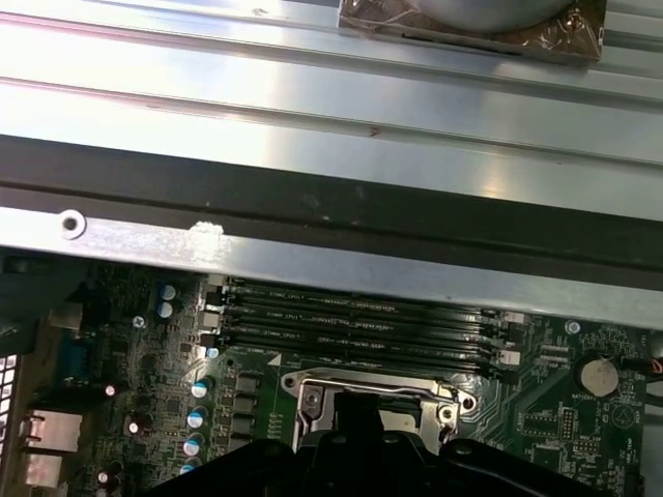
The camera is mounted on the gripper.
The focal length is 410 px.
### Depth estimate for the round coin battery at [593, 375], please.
approx. 211 millimetres

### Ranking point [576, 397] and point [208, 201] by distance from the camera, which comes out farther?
point [576, 397]

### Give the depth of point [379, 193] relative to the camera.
approx. 69 millimetres

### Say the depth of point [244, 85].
approx. 247 millimetres

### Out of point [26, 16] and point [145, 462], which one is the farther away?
point [26, 16]

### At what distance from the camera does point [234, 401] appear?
approx. 206 millimetres

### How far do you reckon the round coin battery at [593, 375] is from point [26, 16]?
approx. 380 millimetres

